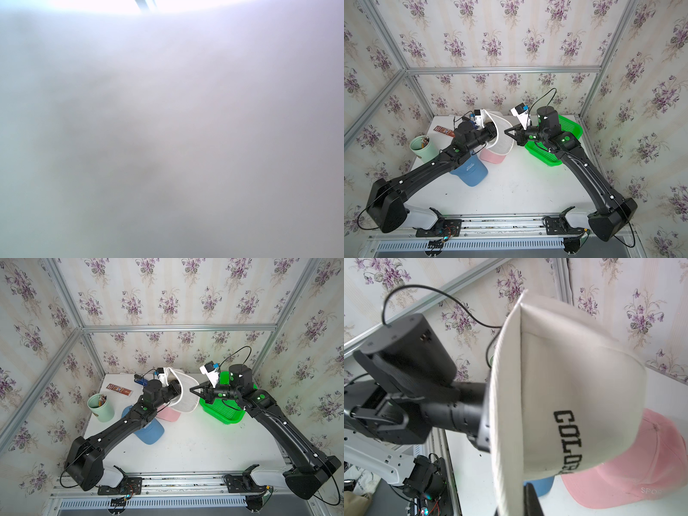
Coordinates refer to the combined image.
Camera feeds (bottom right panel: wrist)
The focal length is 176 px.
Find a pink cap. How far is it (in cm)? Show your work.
Position in the image: (642, 467)
Endpoints: (588, 508), (681, 434)
Size in the image = √((681 − 588)² + (508 − 434)²) = 119 px
Real size ≈ 23.5 cm
Depth = focal length × real size / size in the image = 176 × 23.5 / 119 = 34.8 cm
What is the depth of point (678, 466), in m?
0.328
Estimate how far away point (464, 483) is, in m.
0.538
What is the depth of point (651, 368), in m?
0.583
